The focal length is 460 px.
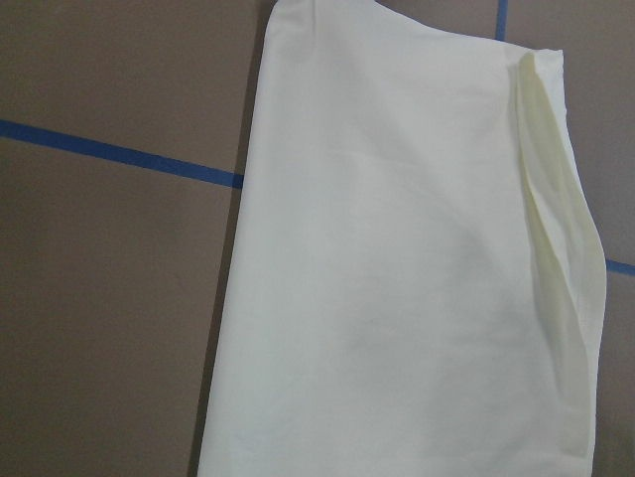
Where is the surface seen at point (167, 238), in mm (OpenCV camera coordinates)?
(-97, -2, 297)

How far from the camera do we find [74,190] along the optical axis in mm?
282

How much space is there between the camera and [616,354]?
418mm

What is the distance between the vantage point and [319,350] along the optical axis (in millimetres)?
321

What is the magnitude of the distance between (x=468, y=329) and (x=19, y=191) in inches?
12.66

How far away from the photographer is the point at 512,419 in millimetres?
366

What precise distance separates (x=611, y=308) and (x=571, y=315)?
0.180 ft

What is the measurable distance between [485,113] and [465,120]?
2.2 centimetres

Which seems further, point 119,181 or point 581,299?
point 581,299

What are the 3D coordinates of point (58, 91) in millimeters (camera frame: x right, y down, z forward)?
(-160, -92, 283)

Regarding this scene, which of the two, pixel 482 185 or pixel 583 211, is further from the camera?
pixel 583 211

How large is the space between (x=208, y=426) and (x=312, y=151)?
0.198 m

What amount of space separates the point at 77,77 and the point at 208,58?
83 millimetres

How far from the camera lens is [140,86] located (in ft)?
0.981

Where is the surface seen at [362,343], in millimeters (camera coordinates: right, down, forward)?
(32, 73, 330)

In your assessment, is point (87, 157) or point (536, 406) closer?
point (87, 157)

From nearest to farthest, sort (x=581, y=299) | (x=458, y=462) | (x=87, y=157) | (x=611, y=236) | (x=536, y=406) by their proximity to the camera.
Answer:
(x=87, y=157), (x=458, y=462), (x=536, y=406), (x=581, y=299), (x=611, y=236)

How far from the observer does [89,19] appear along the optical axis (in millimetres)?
292

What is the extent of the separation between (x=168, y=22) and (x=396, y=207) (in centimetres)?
20.3

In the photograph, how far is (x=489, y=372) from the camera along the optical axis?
14.24 inches

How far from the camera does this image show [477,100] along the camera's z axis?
38.6cm

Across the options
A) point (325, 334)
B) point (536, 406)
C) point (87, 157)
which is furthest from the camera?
point (536, 406)

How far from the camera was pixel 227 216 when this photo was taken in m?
0.310
